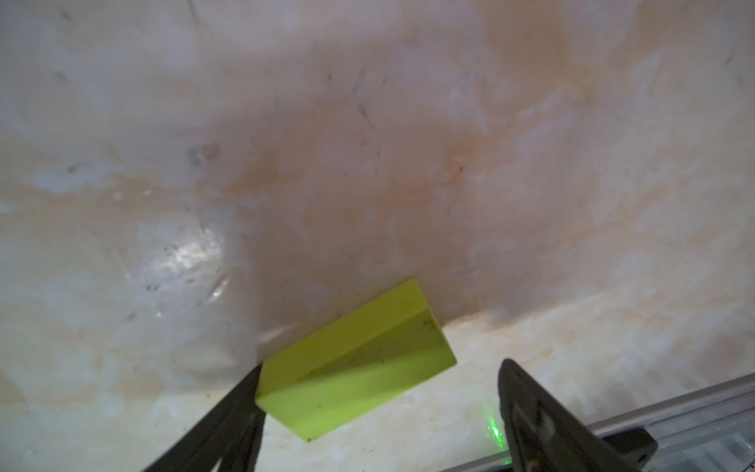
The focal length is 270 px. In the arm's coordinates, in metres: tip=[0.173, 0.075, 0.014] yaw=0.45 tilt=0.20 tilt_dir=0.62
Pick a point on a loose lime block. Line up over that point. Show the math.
Loose lime block: at (346, 367)
Going straight down, the gripper lands at: (380, 384)
Error right in the picture ≈ -0.011 m
Error up in the picture ≈ 0.013 m
Picture right, in the arm's axes = (cos(yaw), sin(yaw)) = (cos(0.45), sin(0.45)) = (0.900, 0.435)
Picture up, in the arm's axes = (-sin(yaw), cos(yaw)) = (-0.435, 0.900)
Move = error right × picture right + error up × picture up = -0.011 × (0.900, 0.435) + 0.013 × (-0.435, 0.900) = (-0.016, 0.007) m
Goal = tip + move = (0.173, 0.075) + (-0.016, 0.007) = (0.157, 0.082) m
Length of the move = √((-0.016)² + 0.007²) = 0.017 m
Already lined up (within 0.02 m)? 0.017 < 0.02, so yes
